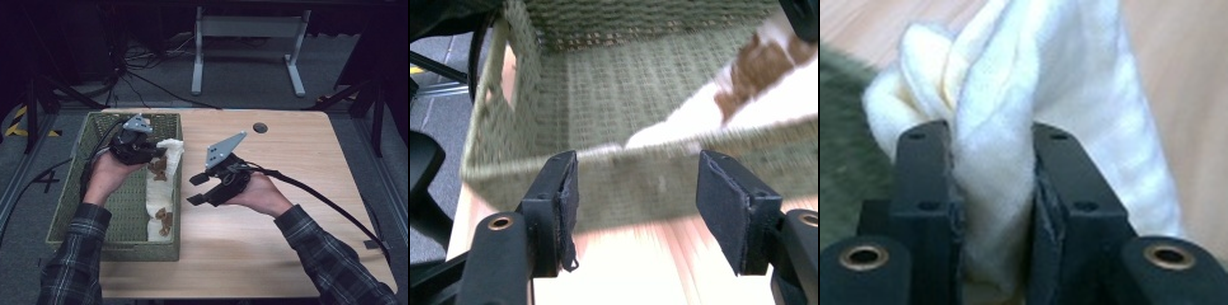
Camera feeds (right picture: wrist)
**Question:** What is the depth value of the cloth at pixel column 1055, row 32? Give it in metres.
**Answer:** 0.115 metres

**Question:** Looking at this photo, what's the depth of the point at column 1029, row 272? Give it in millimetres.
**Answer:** 97 millimetres

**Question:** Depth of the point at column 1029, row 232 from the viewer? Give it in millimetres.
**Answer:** 97 millimetres

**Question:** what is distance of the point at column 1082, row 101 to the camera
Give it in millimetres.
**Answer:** 136 millimetres

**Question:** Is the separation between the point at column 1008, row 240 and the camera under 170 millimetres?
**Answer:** yes

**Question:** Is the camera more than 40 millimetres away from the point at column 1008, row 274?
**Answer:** yes

